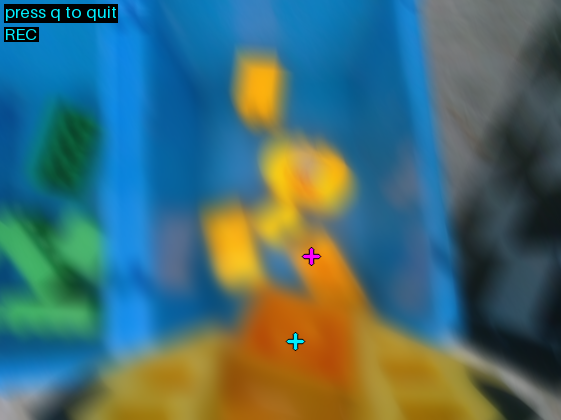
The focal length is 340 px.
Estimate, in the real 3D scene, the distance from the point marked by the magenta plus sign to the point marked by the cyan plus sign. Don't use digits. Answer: Fifteen centimetres.
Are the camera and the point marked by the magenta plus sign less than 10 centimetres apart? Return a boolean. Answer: False
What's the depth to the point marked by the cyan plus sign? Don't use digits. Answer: Ten centimetres.
